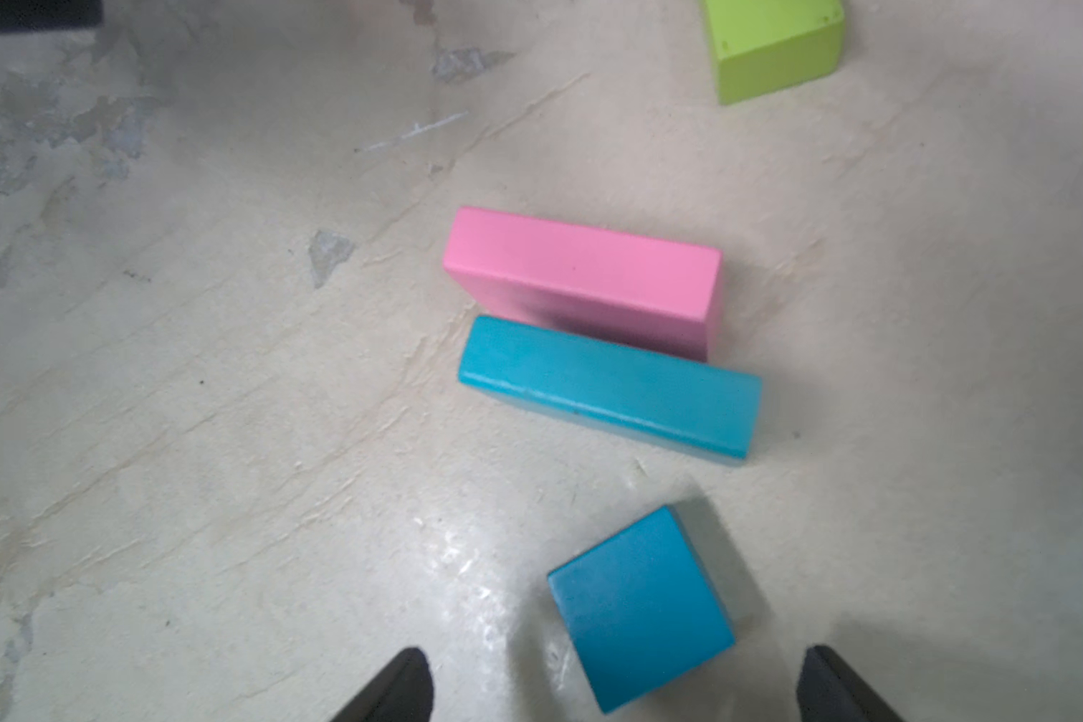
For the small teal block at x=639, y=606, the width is 3.0 centimetres.
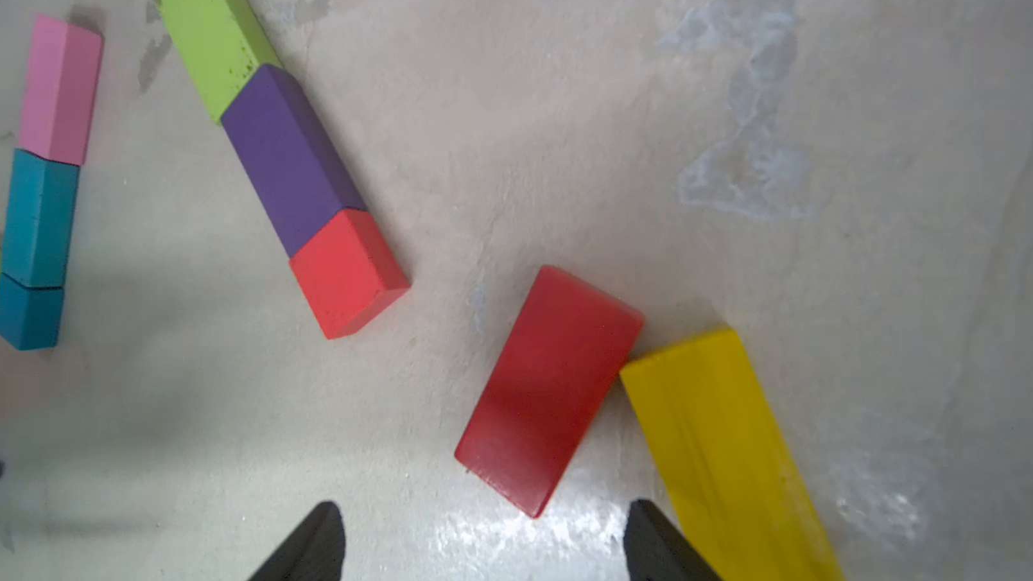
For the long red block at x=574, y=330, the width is 3.0 centimetres.
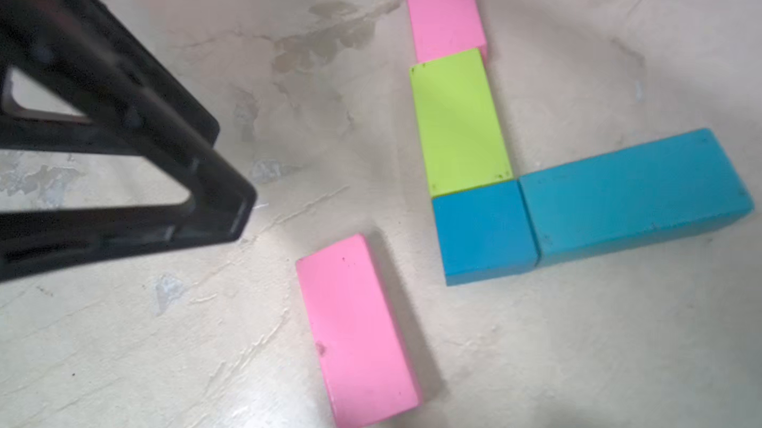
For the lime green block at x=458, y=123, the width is 2.9 centimetres.
